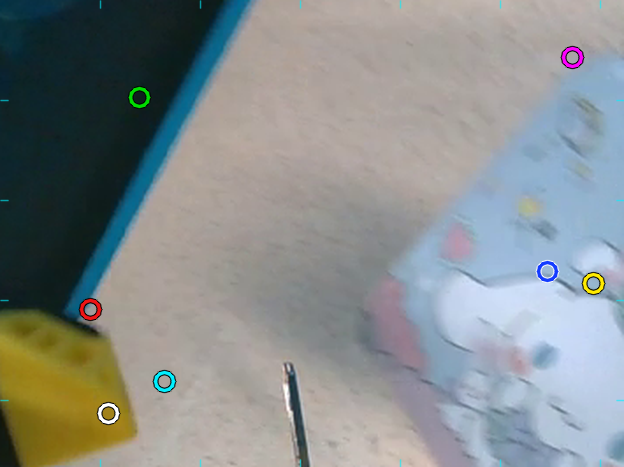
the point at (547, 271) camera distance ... 20.5 cm
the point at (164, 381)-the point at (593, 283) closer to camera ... the point at (593, 283)
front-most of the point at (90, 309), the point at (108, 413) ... the point at (108, 413)
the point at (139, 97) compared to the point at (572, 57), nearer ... the point at (572, 57)
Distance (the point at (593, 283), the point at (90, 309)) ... 53.9 cm
